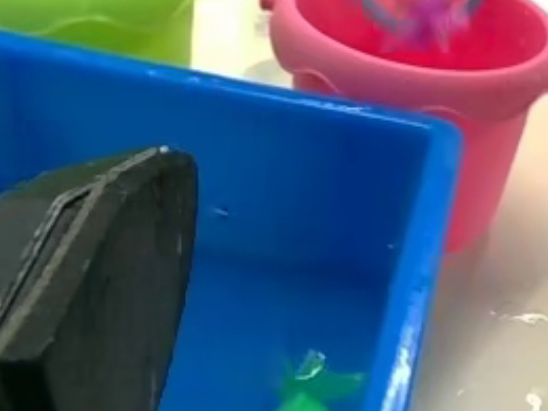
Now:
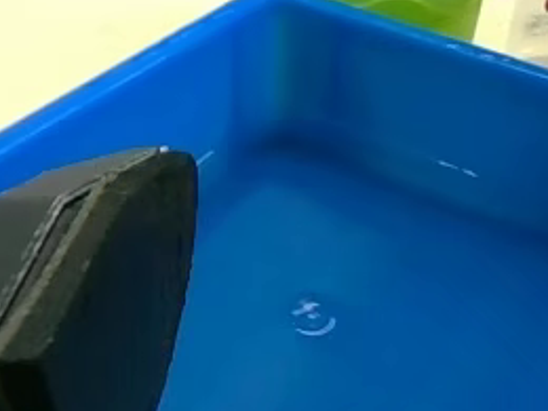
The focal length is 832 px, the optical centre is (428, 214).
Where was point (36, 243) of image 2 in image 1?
on the gripper
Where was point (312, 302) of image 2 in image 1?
hidden
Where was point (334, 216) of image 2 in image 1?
hidden
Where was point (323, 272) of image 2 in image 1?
hidden
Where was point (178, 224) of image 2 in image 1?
on the gripper
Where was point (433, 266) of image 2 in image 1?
hidden
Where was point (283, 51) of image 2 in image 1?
out of view
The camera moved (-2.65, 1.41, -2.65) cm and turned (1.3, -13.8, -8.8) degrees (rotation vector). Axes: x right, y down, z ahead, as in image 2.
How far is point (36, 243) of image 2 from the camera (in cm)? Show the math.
In image 1: it moves with the camera, so can't triangulate
Depth by eye ≈ 6.7 cm
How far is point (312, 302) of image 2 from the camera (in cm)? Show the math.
In image 1: hidden, so can't triangulate
Depth by eye ≈ 29.8 cm
